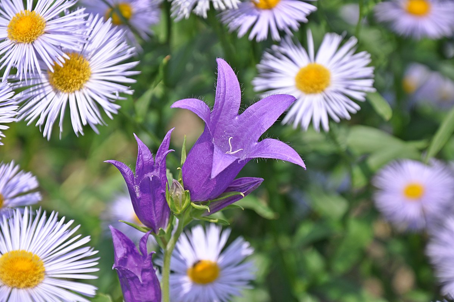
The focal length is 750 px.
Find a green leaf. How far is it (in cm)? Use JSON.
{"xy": [257, 207], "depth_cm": 29.1}
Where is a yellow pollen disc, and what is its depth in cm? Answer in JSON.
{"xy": [70, 74], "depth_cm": 25.5}
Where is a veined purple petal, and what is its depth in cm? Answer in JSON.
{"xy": [225, 96], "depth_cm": 22.6}
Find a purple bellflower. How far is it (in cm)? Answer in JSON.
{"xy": [232, 140], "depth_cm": 23.4}
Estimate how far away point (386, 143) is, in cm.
32.0
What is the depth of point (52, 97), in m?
0.254
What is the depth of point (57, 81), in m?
0.256
